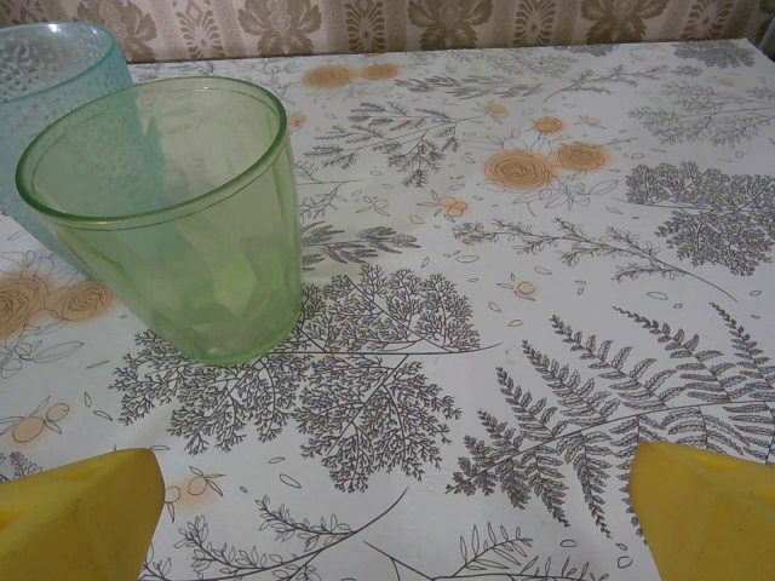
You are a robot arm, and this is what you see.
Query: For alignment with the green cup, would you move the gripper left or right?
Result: left
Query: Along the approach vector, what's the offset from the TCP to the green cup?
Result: 5.5 cm
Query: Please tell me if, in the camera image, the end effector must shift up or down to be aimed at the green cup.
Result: up
